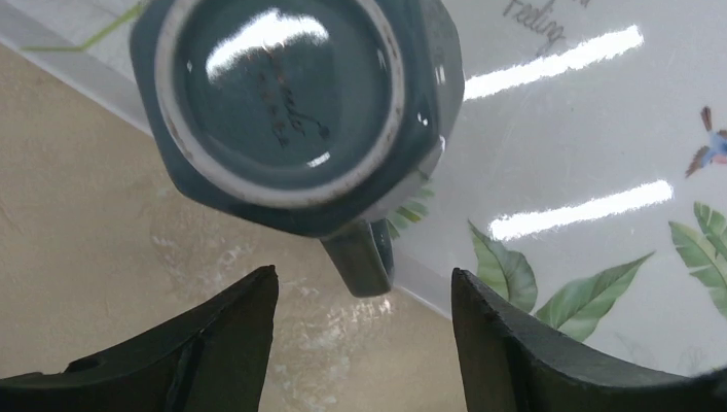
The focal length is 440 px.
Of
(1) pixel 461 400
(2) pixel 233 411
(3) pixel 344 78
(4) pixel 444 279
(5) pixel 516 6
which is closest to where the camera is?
(3) pixel 344 78

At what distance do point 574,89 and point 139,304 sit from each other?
23.0cm

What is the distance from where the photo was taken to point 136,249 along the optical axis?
0.220 m

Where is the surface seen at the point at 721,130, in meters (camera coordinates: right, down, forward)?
(0.161, -0.034, 0.188)

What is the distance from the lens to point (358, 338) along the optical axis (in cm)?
22.5

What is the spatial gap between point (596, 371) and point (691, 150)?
0.175 meters

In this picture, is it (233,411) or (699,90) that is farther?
(699,90)

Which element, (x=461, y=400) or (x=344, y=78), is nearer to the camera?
(x=344, y=78)

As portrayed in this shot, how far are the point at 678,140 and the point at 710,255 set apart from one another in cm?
6.0

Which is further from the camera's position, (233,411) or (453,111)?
(453,111)

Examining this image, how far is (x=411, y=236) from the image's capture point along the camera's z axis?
0.676 ft

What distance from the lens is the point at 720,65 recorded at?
18.2cm

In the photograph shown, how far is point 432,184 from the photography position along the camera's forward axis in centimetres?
20.0

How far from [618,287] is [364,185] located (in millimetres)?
178

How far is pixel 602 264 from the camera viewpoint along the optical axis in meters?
0.205

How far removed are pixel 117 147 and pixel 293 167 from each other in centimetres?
15.9

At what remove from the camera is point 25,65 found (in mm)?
203

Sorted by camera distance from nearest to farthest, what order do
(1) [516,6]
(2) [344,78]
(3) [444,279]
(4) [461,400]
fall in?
(2) [344,78] → (1) [516,6] → (3) [444,279] → (4) [461,400]

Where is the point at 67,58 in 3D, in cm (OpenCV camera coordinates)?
(-12.4, -6.2, 19.1)

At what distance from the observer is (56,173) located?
213 millimetres

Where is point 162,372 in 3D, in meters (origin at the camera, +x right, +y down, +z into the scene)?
(-0.032, 0.027, 0.072)

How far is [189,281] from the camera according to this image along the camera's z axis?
0.729 ft

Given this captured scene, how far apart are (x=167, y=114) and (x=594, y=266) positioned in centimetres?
19.6
